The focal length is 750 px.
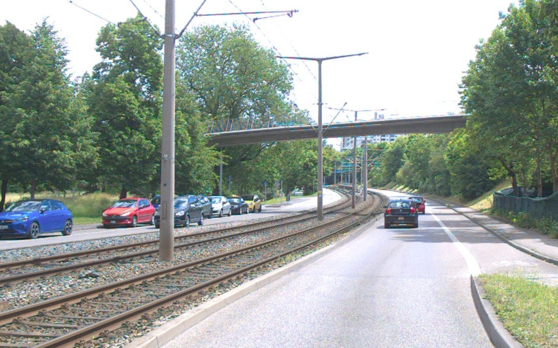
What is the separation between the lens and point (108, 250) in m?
21.5

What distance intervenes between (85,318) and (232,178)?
2297 inches

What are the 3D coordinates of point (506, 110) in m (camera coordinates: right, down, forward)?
(9.30, -2.45, 30.49)

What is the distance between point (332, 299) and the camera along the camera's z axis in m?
11.1

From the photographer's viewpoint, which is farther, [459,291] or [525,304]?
[459,291]

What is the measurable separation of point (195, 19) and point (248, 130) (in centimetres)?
5585

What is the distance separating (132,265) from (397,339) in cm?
1056

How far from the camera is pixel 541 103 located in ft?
104

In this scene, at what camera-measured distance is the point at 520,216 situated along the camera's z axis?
124 feet

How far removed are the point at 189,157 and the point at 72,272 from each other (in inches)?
1686

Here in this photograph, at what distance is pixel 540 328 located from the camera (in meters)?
7.51

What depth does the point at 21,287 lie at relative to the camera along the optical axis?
44.0 feet

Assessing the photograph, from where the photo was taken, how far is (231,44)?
72.9 m

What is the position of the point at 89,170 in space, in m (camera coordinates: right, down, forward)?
(-11.38, -0.20, 45.80)

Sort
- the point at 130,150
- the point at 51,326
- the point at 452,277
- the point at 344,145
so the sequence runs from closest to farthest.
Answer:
the point at 51,326 < the point at 452,277 < the point at 130,150 < the point at 344,145

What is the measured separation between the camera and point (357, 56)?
4844 centimetres

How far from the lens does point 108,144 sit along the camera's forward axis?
4533 centimetres

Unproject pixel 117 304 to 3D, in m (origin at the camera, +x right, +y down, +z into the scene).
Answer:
(-2.48, 1.91, 11.64)

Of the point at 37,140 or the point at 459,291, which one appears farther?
the point at 37,140

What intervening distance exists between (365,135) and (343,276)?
51312 millimetres

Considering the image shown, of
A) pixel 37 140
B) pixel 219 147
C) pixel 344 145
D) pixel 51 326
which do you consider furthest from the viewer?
pixel 344 145

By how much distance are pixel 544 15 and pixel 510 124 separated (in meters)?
25.7

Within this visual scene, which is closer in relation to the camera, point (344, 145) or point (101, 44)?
point (101, 44)
